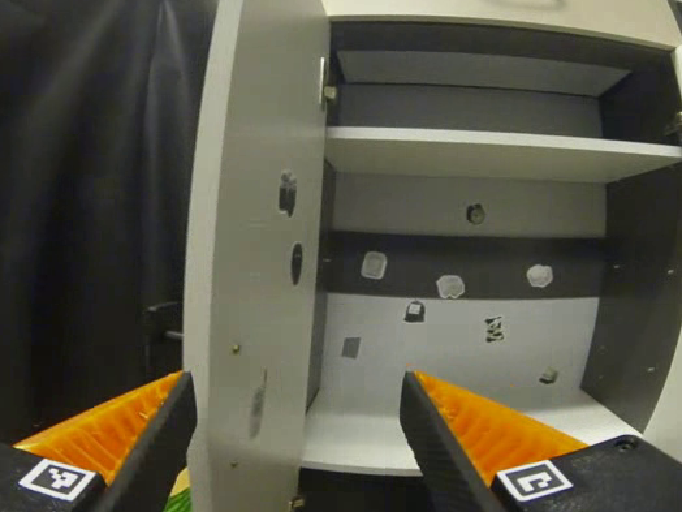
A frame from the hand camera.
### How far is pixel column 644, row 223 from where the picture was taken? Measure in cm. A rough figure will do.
52

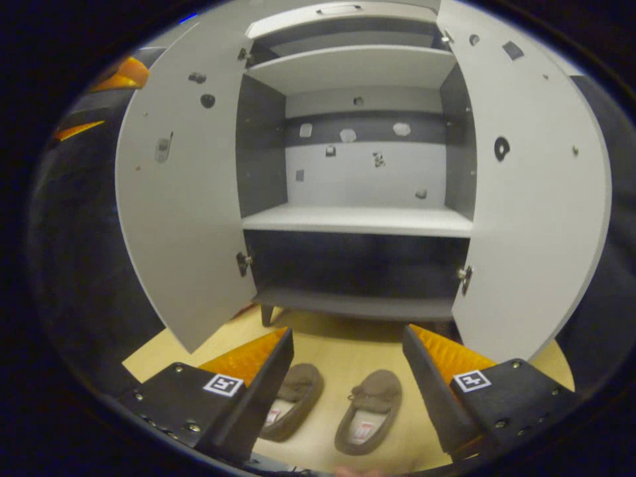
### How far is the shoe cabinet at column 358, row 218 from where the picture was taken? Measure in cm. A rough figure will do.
42

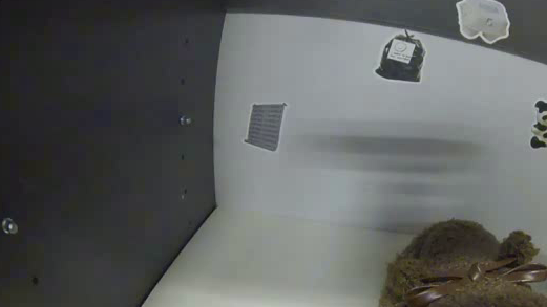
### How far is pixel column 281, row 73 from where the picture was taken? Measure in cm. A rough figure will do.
26

